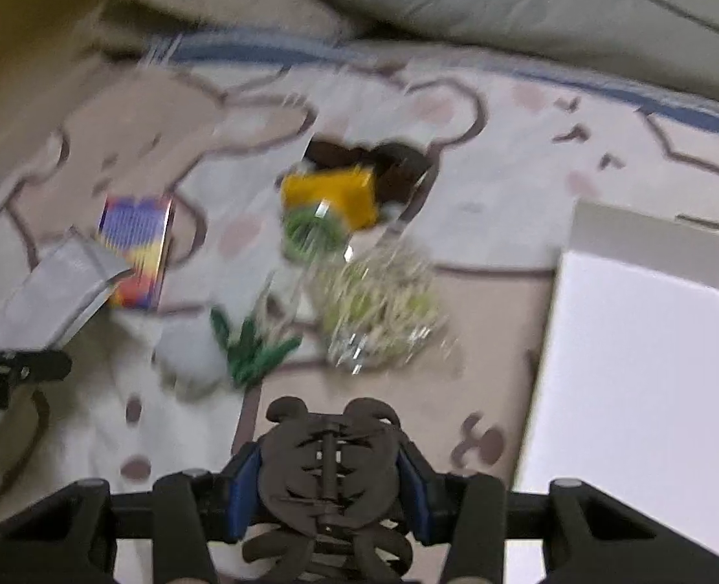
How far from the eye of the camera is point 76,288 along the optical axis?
9.55 inches

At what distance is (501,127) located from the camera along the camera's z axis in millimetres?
437

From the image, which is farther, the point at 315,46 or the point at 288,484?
the point at 315,46

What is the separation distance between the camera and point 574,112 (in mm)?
433

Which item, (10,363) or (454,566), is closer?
(454,566)

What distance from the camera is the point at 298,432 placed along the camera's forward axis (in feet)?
0.423

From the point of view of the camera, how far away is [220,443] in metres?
0.266

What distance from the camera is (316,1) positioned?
638 millimetres

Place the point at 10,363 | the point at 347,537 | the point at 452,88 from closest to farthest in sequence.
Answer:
the point at 347,537
the point at 10,363
the point at 452,88

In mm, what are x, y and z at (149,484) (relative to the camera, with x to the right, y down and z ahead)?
(-124, 113, 250)

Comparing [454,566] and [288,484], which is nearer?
[454,566]

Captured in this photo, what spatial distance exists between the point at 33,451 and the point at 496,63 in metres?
0.675

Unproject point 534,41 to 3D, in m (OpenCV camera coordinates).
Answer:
(0.243, -0.349, 0.572)

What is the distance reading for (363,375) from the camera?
0.955 feet

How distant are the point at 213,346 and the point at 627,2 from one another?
0.682m

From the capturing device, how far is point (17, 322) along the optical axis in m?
0.230

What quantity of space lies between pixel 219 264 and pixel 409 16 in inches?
19.33

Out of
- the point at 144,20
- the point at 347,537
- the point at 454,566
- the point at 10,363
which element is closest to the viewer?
the point at 454,566

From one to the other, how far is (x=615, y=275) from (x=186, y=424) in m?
0.311

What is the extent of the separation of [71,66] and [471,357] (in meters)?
0.914

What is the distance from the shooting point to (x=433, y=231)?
373 millimetres

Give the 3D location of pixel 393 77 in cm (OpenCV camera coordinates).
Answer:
(4.1, -24.3, 50.8)

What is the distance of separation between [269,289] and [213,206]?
13.3cm
